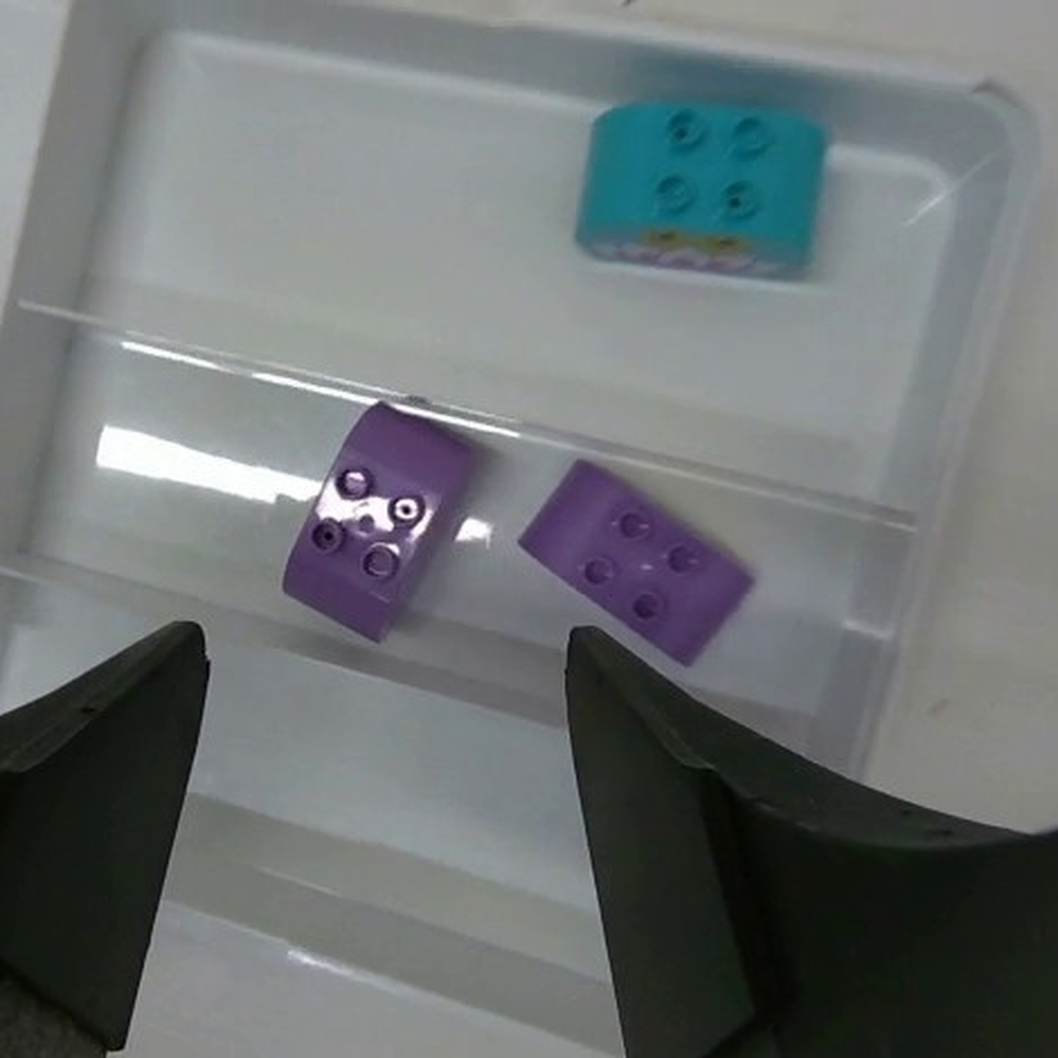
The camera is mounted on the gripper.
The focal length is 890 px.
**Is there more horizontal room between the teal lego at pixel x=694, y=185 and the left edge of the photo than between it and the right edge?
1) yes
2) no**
1)

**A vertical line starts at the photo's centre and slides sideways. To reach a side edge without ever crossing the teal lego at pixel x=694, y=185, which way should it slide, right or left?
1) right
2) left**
2)

